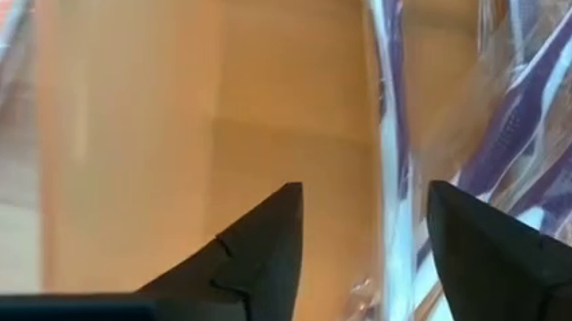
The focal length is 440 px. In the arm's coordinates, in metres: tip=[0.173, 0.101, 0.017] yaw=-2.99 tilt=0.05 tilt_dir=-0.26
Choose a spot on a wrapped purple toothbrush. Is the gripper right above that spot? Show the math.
Wrapped purple toothbrush: pixel (386, 79)
Where the gripper would land: (373, 163)
Offset right in the picture ≈ 0.003 m
Offset up in the picture ≈ 0.026 m
Picture right, in the arm's axes = (cos(yaw), sin(yaw)) = (cos(-2.99), sin(-2.99)) = (-0.989, -0.151)
Picture up, in the arm's axes = (-sin(yaw), cos(yaw)) = (0.151, -0.989)
Move = offset right × picture right + offset up × picture up = 0.003 × (-0.989, -0.151) + 0.026 × (0.151, -0.989) = (0.001, -0.026) m
Goal = tip + move = (0.173, 0.101) + (0.001, -0.026) = (0.174, 0.075) m
Length of the move = √(0.001² + (-0.026)²) = 0.026 m
Lined up (within 0.02 m)? 0.026 ≥ 0.02, so no
